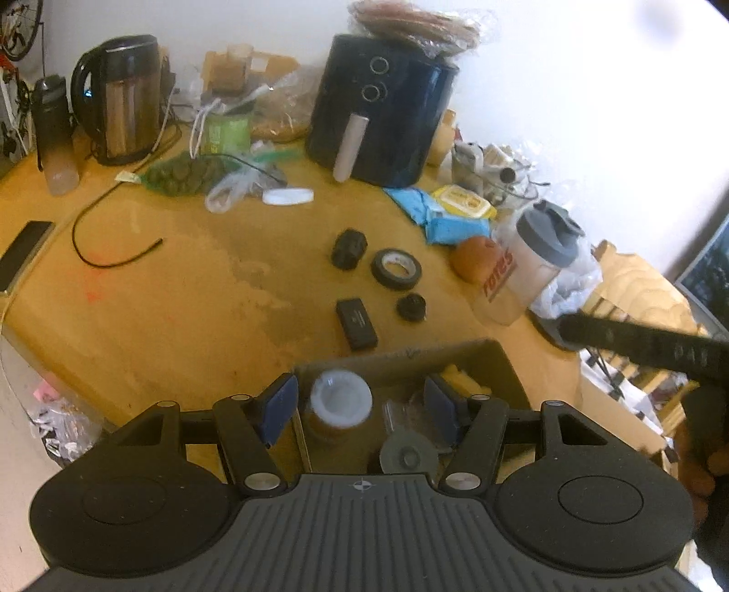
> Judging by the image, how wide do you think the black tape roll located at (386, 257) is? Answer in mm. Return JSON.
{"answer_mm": 72}
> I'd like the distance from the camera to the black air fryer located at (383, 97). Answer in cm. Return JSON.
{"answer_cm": 51.4}
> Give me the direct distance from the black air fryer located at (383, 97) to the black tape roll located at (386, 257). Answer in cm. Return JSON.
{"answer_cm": 29.3}
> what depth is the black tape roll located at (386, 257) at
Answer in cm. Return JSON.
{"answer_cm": 50.0}
